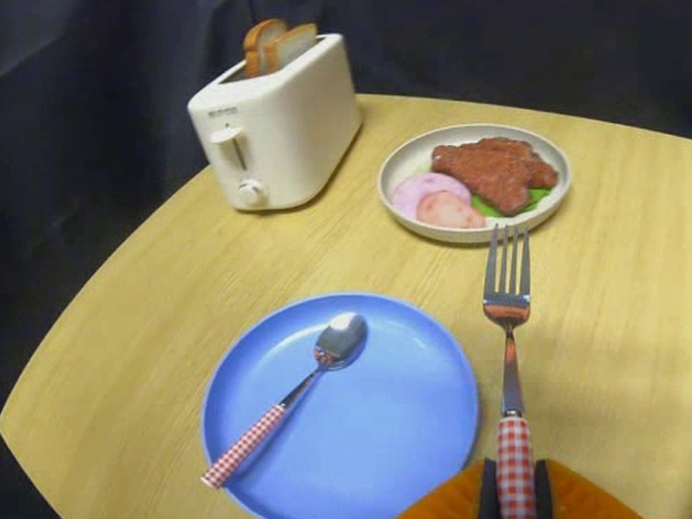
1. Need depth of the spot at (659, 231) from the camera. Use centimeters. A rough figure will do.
Somewhere near 36 cm.
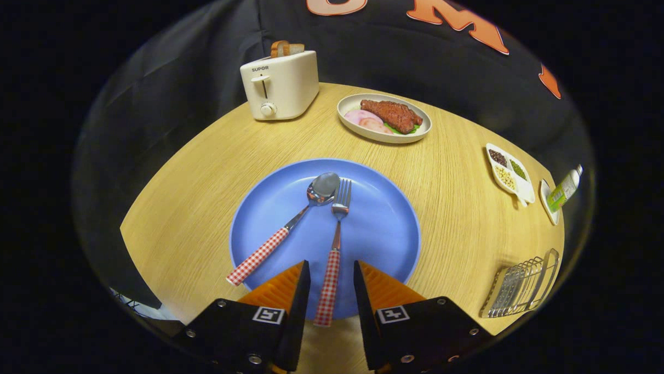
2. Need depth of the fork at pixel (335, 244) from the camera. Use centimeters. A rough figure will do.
Somewhere near 18 cm.
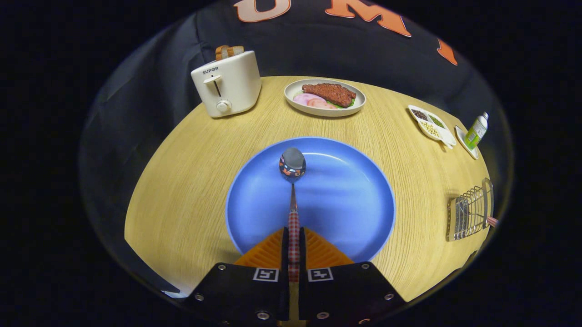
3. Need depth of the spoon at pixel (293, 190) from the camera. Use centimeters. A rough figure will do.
Somewhere near 19 cm.
